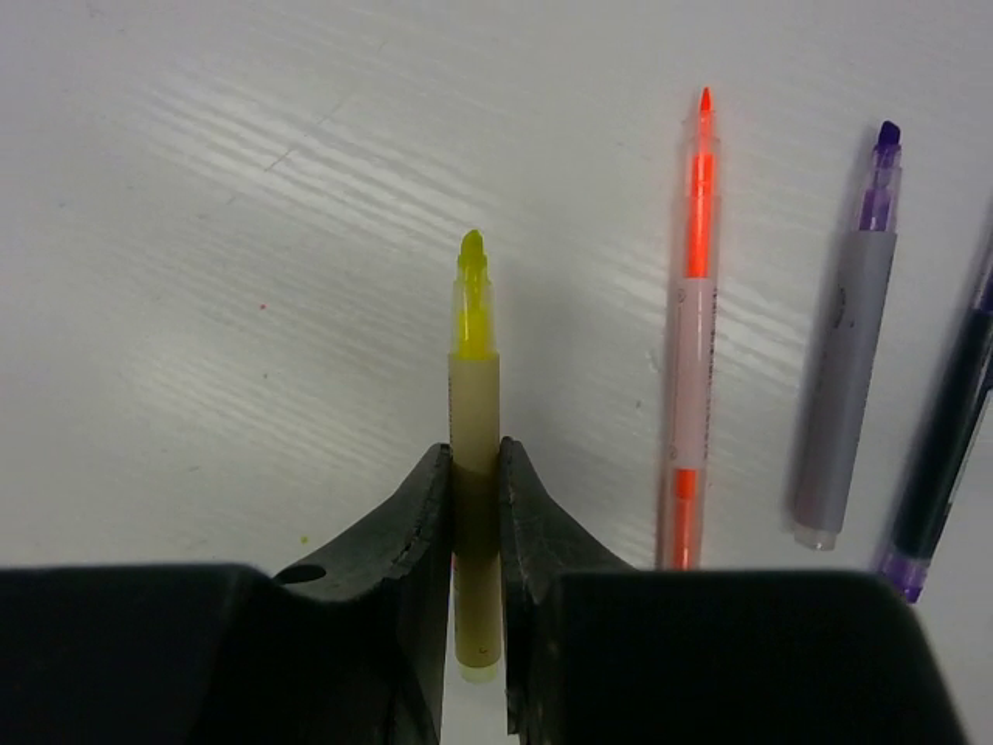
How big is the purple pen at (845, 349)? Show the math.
True size: about 10.5 cm
Endpoints: (808, 546), (888, 122)
Size in the image = sqrt((888 - 808)^2 + (546 - 122)^2) = 431 px
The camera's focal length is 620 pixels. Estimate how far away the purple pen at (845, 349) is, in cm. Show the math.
Distance = focal length * true size / size in the image = 620 * 10.5 / 431 = 15.1 cm
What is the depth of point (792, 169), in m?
0.148
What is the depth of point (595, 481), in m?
0.163
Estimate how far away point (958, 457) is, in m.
0.149
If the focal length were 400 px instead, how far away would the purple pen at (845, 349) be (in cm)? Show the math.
Distance = focal length * true size / size in the image = 400 * 10.5 / 431 = 9.7 cm
